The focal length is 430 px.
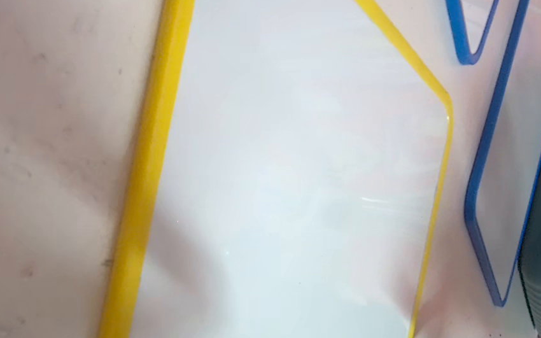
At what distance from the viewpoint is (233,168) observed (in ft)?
0.401

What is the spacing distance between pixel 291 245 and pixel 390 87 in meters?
0.089

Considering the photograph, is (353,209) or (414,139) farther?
(414,139)

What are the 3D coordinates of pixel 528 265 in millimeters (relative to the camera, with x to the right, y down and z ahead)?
(267, 102, 541)

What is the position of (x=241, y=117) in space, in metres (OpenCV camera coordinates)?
(-0.009, -0.013, 0.123)

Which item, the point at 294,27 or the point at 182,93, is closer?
the point at 182,93

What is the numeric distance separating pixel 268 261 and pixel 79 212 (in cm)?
7.2

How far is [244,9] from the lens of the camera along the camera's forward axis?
0.120 m

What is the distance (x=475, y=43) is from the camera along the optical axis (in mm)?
298

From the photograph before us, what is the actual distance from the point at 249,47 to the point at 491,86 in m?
0.283

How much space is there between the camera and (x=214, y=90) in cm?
11.3

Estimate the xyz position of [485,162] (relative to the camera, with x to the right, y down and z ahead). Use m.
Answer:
(0.149, -0.002, 0.363)

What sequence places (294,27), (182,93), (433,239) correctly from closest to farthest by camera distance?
(182,93) → (294,27) → (433,239)

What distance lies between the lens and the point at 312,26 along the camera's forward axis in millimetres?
148

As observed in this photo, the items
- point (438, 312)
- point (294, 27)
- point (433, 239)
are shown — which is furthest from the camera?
point (438, 312)

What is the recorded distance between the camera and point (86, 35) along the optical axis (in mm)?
81

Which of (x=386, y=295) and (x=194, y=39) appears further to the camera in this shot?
(x=386, y=295)

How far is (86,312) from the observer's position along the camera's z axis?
0.283ft

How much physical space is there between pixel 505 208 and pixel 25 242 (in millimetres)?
437

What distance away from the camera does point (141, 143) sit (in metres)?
0.095

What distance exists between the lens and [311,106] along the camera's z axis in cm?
15.2

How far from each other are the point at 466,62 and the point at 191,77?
0.224 meters

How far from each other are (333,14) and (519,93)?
0.321m
